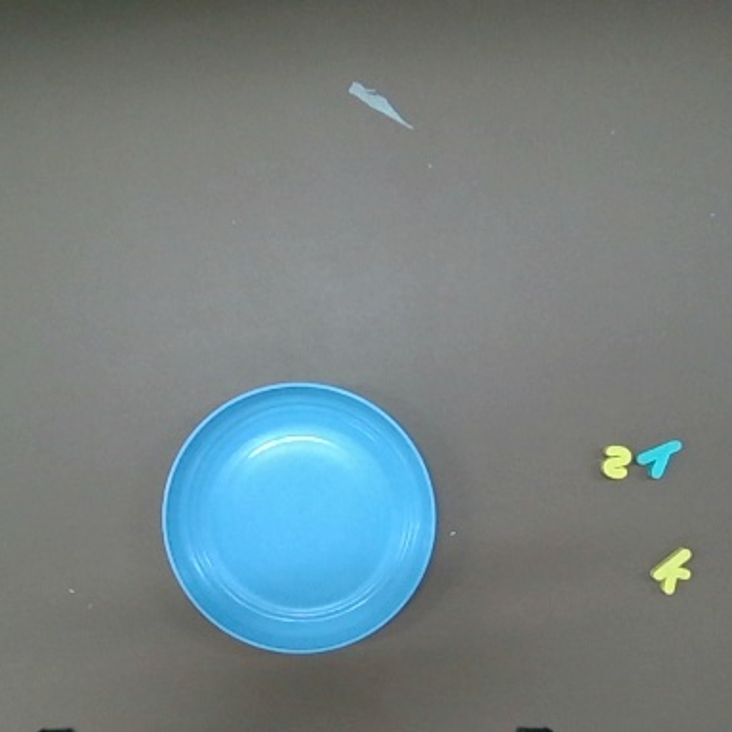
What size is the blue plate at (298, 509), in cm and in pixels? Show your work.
Real size ≈ 19.7 cm
Opposite edges: (162, 518), (433, 518)
Size in pixels = 433 - 162 = 271 px
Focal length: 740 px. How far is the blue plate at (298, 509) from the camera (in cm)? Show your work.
Depth = focal length × real size / size in pixels = 740 × 19.7 / 271 = 53.8 cm
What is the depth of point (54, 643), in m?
0.564
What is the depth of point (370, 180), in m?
0.544
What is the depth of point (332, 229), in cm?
54.6
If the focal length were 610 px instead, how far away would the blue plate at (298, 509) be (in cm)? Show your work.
Depth = focal length × real size / size in pixels = 610 × 19.7 / 271 = 44.3 cm
